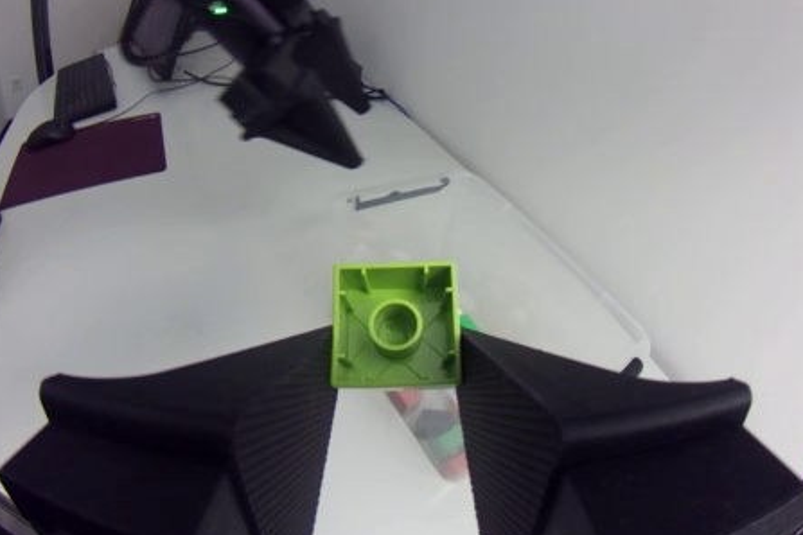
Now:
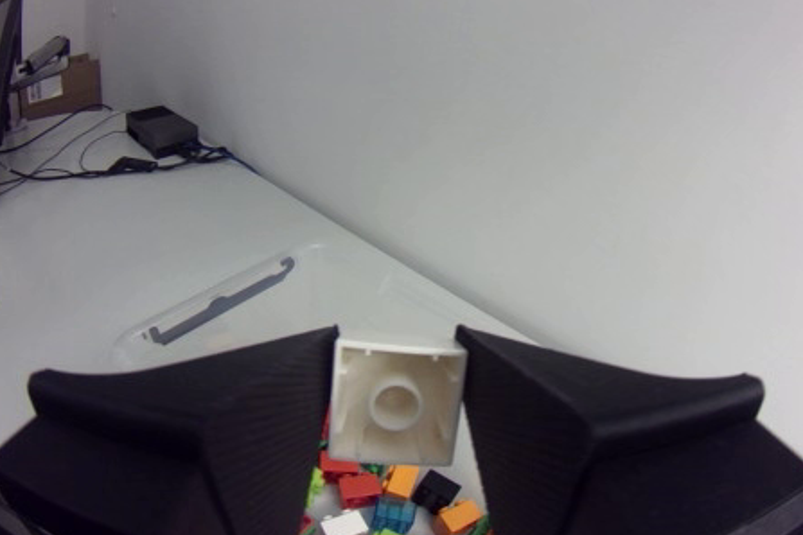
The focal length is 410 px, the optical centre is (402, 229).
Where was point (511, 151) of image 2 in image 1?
[613, 144]
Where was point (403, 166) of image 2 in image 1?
[531, 136]
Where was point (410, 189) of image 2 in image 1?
[533, 155]
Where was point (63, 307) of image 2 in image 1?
[237, 186]
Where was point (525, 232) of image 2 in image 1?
[611, 208]
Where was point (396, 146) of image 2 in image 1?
[528, 119]
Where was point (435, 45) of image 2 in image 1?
[572, 49]
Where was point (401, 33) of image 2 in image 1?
[548, 32]
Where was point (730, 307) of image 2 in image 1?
[749, 312]
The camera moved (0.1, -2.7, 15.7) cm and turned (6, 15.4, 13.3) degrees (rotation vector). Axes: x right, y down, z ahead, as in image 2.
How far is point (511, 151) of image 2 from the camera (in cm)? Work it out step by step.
Match in image 1: (613, 144)
Lens distortion: too large to triangulate
Depth ≈ 46.6 cm
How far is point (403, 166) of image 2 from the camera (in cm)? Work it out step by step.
Match in image 1: (531, 136)
Lens distortion: small
Corrected for the turn = (531, 136) rotated by (-6, -15.4, -13.3) degrees = (398, 170)
Disparity in x = 398 - 403 = -5 px, too small to triangulate
Depth ≈ 57.3 cm
